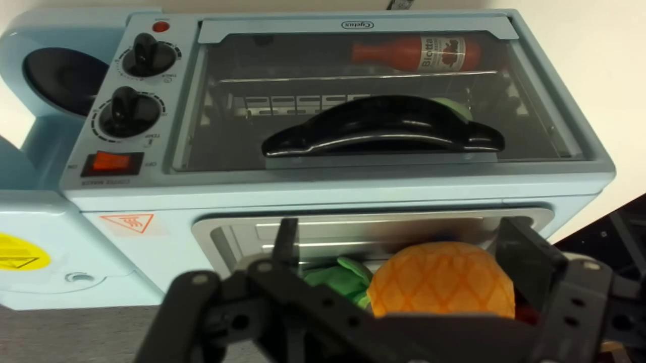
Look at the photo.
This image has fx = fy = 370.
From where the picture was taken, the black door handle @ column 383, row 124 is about nineteen centimetres away.
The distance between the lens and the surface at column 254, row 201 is twenty-one centimetres.
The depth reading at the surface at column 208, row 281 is eleven centimetres.
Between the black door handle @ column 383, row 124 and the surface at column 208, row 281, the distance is twelve centimetres.
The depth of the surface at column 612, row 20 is thirty-five centimetres.
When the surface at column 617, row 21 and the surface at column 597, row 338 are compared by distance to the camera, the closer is the surface at column 597, row 338.
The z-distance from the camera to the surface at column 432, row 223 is twenty-four centimetres.
